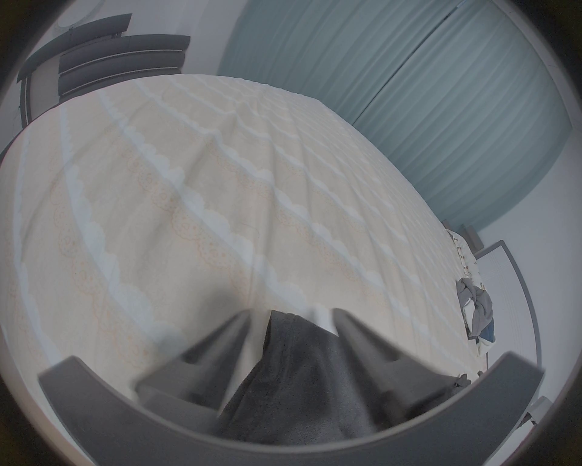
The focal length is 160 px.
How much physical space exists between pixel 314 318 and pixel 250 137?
0.230m

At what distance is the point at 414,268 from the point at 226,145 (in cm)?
36.3

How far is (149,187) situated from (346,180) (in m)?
0.284

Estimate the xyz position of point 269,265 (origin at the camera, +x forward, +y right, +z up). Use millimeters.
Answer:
(117, -16, -24)

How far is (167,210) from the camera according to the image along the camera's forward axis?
9.7 cm

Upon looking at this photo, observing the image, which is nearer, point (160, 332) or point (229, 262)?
point (160, 332)

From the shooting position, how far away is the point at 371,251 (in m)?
0.195

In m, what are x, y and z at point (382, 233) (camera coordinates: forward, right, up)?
(0.241, 0.156, 0.000)

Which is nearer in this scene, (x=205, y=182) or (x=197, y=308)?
(x=197, y=308)

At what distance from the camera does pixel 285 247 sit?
0.133m

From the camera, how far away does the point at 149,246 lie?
0.080 m

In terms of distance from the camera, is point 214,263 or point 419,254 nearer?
point 214,263

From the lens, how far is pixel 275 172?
181mm

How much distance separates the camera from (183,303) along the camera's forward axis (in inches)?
3.01

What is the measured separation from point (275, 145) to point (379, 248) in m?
0.217

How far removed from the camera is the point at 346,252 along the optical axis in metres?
0.168

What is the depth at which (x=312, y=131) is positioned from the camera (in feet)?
1.131

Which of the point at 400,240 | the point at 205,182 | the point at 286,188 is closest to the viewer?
the point at 205,182

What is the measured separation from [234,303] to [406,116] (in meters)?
1.558

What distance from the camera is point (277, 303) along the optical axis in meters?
0.105

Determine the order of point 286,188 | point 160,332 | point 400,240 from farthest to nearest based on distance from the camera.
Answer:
point 400,240, point 286,188, point 160,332

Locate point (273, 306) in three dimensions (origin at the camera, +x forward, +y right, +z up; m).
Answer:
(0.102, -0.011, -0.050)

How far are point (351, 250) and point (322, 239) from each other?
0.139 feet
